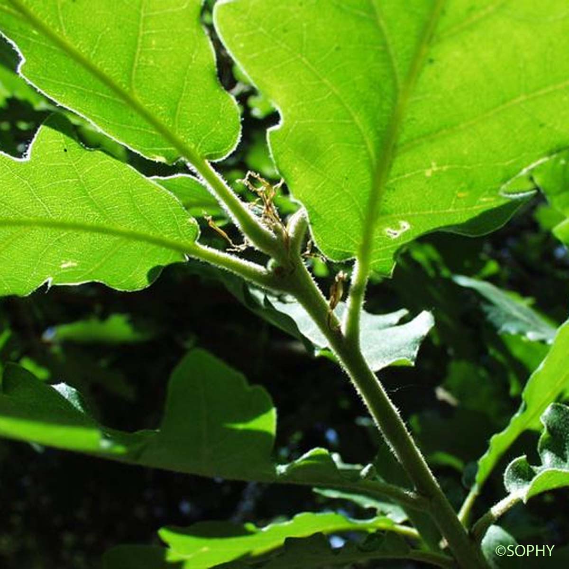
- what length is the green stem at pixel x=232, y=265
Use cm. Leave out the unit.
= 1.3
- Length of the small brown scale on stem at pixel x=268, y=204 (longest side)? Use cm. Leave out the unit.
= 1.2
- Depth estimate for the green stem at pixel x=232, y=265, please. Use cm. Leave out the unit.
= 18.8
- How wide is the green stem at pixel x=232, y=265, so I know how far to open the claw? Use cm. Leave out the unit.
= 0.2
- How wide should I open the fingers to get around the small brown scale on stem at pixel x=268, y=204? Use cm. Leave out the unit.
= 0.5
